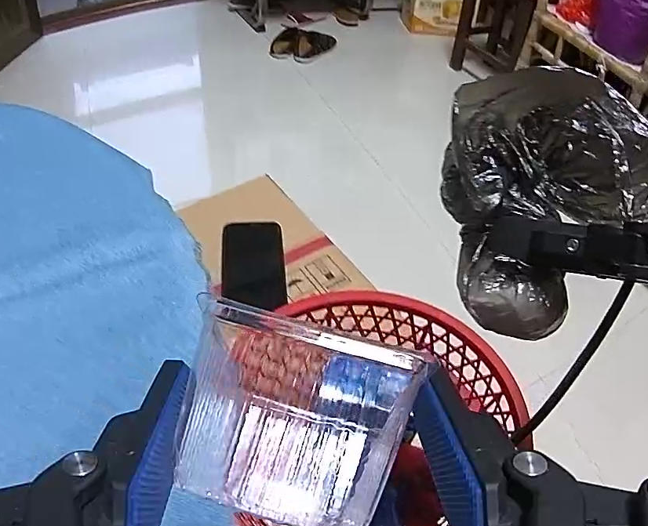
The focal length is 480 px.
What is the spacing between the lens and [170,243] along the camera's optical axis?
0.354 meters

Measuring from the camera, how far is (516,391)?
0.344 metres

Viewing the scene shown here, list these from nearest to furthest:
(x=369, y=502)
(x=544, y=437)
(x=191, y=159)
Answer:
(x=369, y=502), (x=544, y=437), (x=191, y=159)

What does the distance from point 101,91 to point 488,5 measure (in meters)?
1.696

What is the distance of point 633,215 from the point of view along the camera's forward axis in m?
0.153

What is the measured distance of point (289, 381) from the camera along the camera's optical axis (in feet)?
0.355

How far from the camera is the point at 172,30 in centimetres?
202.6

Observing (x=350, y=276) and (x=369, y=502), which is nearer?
(x=369, y=502)

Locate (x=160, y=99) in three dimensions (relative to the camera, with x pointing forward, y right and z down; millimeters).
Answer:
(1609, -591, -596)

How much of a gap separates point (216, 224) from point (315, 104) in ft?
3.746

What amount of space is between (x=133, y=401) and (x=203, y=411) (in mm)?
185

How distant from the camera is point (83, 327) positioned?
0.296 meters

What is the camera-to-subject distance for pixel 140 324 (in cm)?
30.2

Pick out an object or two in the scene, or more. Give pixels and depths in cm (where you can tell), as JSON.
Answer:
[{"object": "white tiled floor", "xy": [300, 103], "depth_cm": 161.8}, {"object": "red mesh basket", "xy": [464, 346]}, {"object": "clear plastic cup", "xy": [300, 416]}]

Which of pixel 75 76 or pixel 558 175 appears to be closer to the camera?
pixel 558 175

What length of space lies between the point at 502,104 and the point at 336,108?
1511 mm

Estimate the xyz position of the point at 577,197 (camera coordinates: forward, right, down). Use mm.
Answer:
(169, 100, -25)

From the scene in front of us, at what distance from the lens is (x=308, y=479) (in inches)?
4.09
